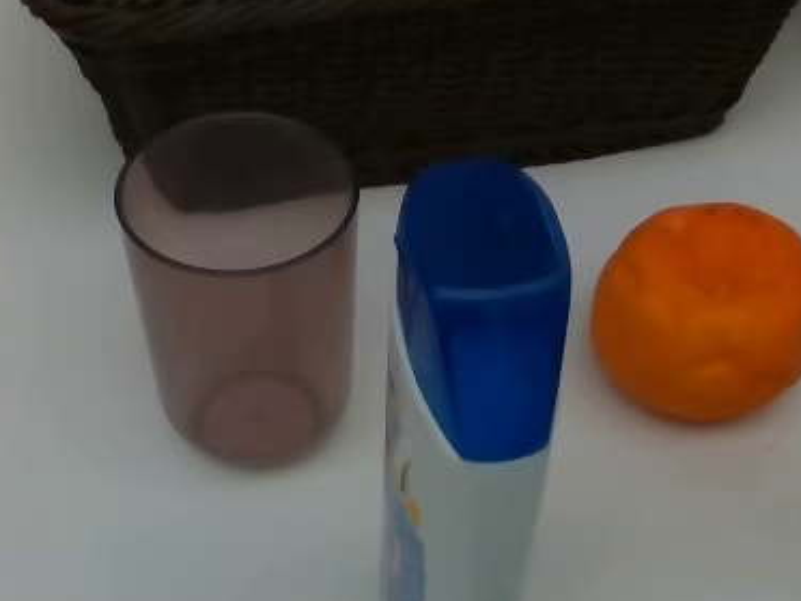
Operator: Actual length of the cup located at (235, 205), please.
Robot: Around 0.11 m.
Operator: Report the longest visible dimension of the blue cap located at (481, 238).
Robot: Around 0.06 m.
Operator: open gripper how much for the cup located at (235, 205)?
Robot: Around 0.06 m.
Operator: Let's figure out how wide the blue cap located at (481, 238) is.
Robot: Around 0.04 m.
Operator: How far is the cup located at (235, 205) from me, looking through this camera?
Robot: Around 0.41 m.
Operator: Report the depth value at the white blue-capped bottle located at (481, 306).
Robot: Around 0.25 m.
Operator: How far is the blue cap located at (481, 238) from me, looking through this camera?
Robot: Around 0.26 m.
